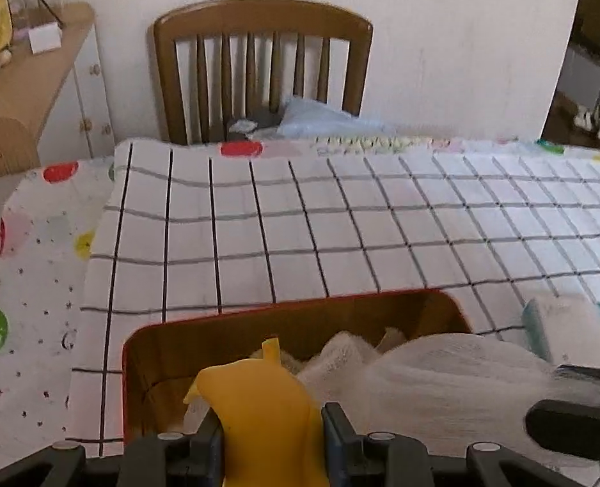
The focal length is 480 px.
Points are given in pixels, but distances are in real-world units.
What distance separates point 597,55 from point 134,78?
101.80 inches

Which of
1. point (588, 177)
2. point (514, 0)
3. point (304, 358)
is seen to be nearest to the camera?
point (304, 358)

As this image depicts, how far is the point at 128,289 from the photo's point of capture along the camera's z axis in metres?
0.321

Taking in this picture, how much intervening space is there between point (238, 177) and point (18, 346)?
24.0 centimetres

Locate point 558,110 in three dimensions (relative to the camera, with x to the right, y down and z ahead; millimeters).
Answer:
(1550, -839, 2515)

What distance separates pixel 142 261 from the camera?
0.343 m

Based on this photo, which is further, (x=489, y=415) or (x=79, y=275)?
(x=79, y=275)

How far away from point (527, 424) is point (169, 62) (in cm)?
99.2

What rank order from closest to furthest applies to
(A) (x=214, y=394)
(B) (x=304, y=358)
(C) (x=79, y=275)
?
(A) (x=214, y=394) < (B) (x=304, y=358) < (C) (x=79, y=275)

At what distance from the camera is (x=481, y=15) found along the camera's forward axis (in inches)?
42.87

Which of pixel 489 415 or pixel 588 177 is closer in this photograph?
pixel 489 415

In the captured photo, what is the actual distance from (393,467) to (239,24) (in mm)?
979

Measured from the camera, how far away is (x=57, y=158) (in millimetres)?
556

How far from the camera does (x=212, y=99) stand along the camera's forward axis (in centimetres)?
105.9

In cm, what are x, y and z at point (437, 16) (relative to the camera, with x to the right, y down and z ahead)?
(34.7, -57.7, 107.5)

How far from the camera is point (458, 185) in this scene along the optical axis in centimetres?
45.5

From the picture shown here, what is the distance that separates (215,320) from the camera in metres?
0.241

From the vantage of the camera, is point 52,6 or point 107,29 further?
point 107,29

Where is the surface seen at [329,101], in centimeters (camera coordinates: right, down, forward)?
(6.7, -32.2, 105.0)

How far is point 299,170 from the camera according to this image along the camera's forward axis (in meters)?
0.450

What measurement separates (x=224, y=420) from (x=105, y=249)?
0.250 metres

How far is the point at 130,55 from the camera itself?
97.1 centimetres

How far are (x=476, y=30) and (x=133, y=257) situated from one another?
1.135 meters
